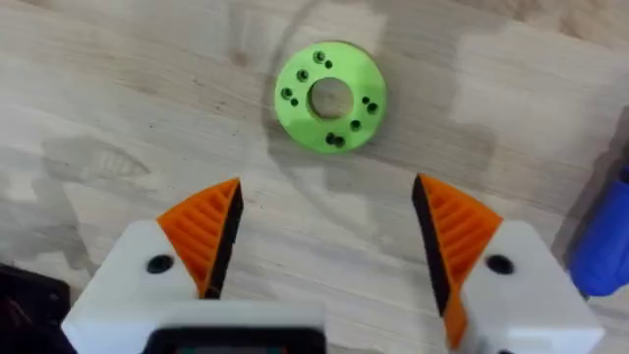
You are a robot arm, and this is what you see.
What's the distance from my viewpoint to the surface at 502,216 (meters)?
0.326 m
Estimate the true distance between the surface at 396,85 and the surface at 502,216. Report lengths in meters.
0.156 m
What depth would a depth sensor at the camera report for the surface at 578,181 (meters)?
0.307 m
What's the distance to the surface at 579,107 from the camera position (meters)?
0.286 m
